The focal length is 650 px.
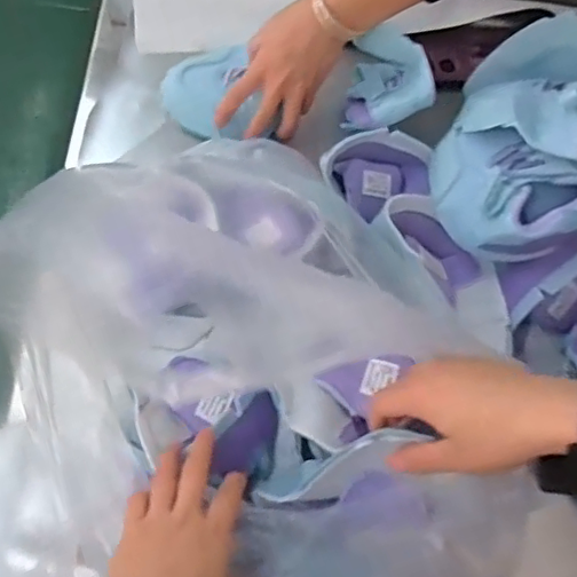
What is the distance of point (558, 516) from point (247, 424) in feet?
0.982

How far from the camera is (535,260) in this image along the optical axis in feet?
2.120

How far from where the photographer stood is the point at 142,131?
27.73 inches

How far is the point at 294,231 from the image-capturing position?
58.5 centimetres

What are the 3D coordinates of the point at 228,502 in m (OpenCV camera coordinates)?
(-0.046, 0.151, 0.478)

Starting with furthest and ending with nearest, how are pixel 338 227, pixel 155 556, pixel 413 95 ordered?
pixel 413 95, pixel 338 227, pixel 155 556

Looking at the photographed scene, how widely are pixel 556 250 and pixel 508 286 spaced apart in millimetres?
52

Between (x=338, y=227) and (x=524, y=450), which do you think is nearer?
(x=524, y=450)

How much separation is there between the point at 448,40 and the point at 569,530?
0.527 metres

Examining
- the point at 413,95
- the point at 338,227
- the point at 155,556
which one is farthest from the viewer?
the point at 413,95

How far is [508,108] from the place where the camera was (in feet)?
1.982

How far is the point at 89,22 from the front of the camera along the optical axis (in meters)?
0.745

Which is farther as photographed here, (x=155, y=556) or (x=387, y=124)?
(x=387, y=124)

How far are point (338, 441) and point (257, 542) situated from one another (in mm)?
93

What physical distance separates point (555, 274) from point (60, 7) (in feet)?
2.043

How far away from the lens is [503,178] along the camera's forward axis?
0.604 meters

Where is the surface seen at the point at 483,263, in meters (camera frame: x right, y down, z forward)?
(0.179, -0.026, 0.663)

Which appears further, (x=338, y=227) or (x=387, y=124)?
(x=387, y=124)

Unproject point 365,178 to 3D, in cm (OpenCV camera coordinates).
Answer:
(7.4, -11.3, 67.5)

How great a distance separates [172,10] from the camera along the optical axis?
75.7 cm

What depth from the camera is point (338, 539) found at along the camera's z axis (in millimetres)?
503

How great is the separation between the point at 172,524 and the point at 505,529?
219 mm

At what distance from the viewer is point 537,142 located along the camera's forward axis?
0.587m
